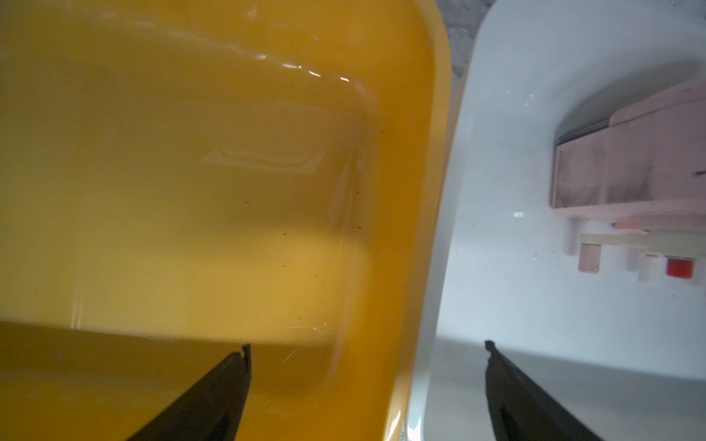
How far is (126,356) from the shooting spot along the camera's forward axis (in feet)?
0.49

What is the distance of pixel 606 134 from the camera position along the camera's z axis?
143 millimetres

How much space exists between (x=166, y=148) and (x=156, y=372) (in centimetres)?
12.9

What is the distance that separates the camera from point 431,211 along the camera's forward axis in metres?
0.10

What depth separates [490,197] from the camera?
174mm

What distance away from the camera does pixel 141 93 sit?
0.481ft

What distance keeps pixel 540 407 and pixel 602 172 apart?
141mm

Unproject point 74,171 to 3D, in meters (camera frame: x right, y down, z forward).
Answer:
(-0.166, -0.029, 0.143)

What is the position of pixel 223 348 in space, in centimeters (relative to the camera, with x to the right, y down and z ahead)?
(-8.7, 7.4, 15.7)

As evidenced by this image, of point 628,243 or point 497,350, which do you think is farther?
point 497,350

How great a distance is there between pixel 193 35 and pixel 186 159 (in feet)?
0.23

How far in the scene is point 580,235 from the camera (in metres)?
0.18

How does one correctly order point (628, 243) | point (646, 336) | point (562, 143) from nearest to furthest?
point (628, 243)
point (562, 143)
point (646, 336)

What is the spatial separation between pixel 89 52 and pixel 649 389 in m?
0.45

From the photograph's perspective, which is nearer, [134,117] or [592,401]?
[134,117]

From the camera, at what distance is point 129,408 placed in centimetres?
14.3

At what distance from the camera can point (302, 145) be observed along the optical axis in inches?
6.32
